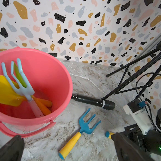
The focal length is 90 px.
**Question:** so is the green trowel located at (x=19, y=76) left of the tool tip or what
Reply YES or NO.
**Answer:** YES

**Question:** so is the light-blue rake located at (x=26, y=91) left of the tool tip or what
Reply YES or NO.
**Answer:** YES

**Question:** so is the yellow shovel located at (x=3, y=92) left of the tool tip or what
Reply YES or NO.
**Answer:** YES

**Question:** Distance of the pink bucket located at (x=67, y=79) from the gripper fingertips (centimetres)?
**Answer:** 18.7 centimetres

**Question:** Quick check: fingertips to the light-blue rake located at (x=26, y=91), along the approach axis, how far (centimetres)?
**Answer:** 16.9 centimetres

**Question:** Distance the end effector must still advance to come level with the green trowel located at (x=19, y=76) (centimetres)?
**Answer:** 16.8 centimetres

